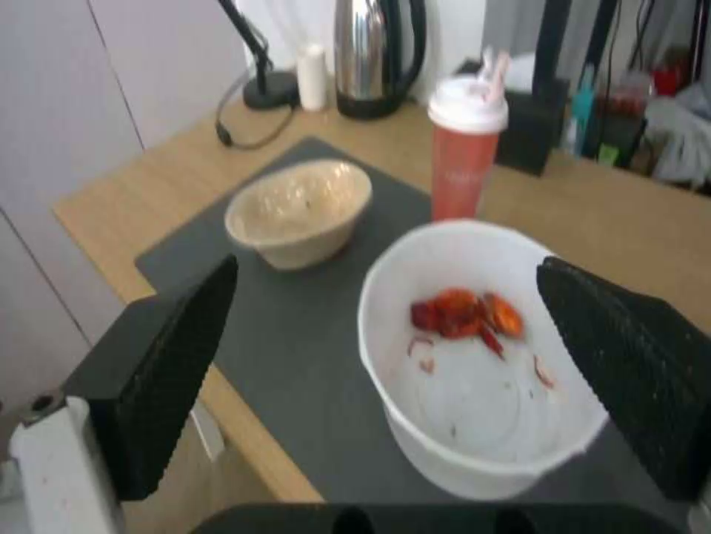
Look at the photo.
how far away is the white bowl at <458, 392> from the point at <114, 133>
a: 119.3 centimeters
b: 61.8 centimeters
a: 119.3 centimeters
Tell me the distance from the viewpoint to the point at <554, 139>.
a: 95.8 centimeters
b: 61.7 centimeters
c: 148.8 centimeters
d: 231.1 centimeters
b: 61.7 centimeters
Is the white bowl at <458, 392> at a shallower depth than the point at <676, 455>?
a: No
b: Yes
a: No
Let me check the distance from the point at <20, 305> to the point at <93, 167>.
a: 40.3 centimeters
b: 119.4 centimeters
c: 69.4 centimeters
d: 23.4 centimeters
a: 40.3 centimeters
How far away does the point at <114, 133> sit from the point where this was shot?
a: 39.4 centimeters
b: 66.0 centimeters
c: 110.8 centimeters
c: 110.8 centimeters
